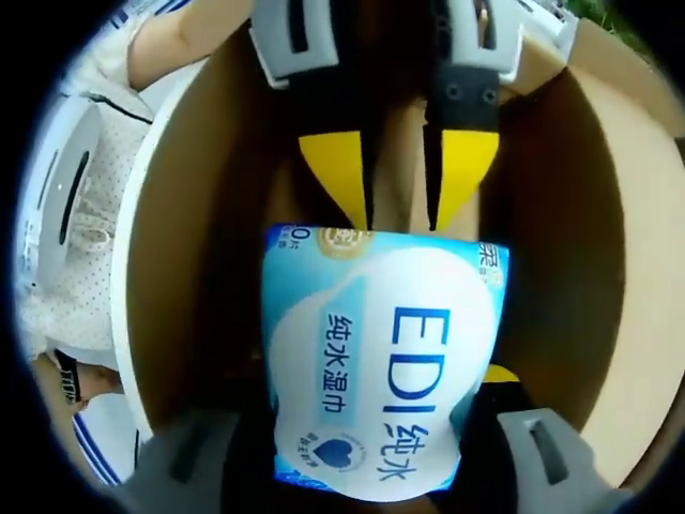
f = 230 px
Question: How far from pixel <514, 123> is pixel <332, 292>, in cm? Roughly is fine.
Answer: Straight line: 15cm.

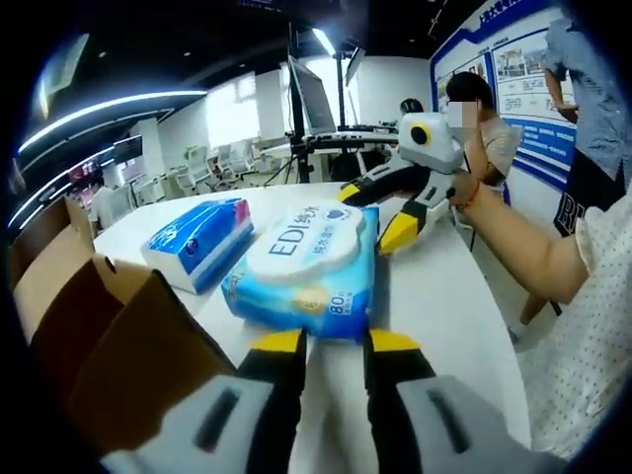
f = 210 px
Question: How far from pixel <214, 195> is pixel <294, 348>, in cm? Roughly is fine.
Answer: Straight line: 59cm.

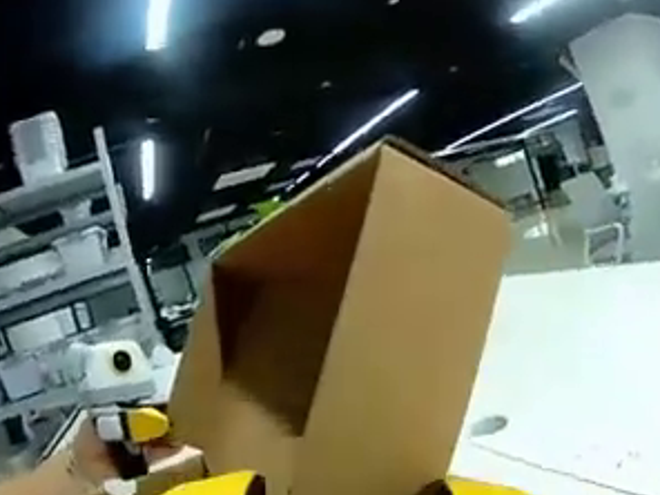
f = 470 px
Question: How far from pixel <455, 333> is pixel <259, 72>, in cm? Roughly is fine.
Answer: Straight line: 398cm.

